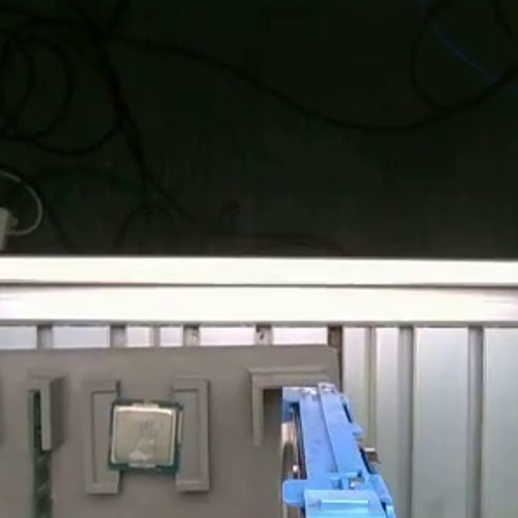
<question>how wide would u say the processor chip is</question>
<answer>3.4 centimetres</answer>
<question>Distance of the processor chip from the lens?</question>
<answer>35.6 centimetres</answer>
